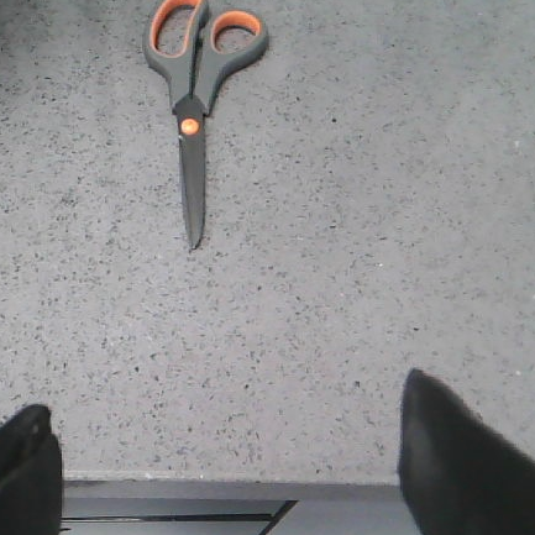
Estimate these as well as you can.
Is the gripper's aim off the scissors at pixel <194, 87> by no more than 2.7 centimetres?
Nope.
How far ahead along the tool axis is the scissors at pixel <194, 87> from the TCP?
~11.4 inches.
